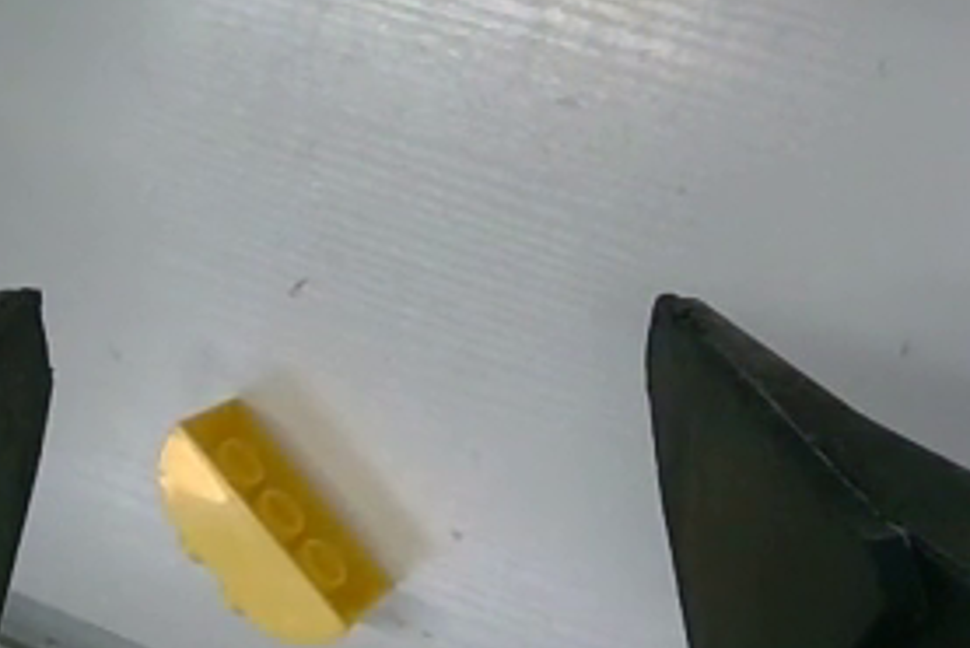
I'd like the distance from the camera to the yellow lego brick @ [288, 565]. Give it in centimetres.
32.3
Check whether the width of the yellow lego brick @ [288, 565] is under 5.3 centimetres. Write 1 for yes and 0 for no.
1
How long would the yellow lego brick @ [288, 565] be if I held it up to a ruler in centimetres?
6.2
